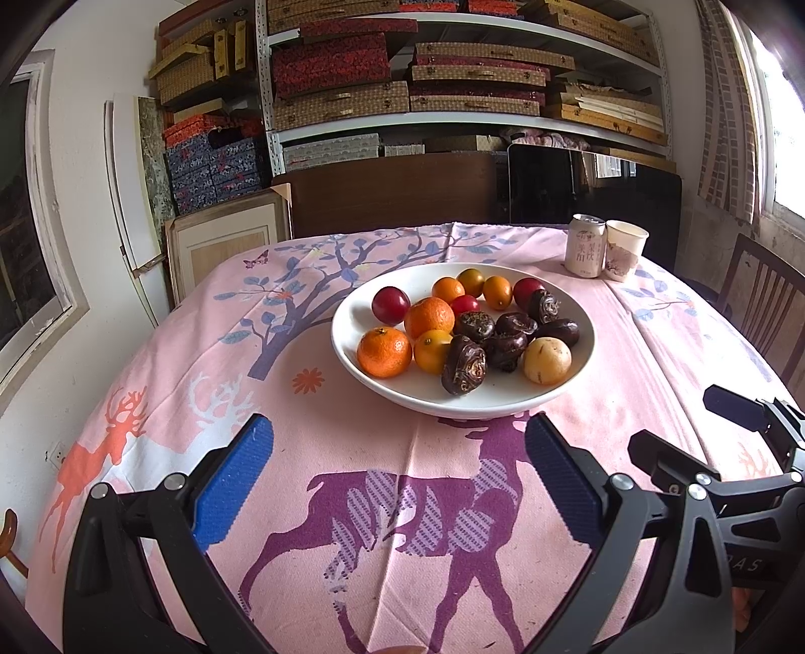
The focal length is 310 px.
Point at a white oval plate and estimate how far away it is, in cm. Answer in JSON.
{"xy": [504, 394], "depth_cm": 23.3}
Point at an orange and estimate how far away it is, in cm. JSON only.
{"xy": [384, 348], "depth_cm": 24.2}
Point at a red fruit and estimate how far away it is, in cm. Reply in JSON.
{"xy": [524, 289], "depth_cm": 31.8}
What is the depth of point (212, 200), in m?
1.163
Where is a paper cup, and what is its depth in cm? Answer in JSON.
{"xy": [624, 237], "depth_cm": 34.8}
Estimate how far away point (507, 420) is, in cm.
22.2
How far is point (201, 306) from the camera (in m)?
0.410
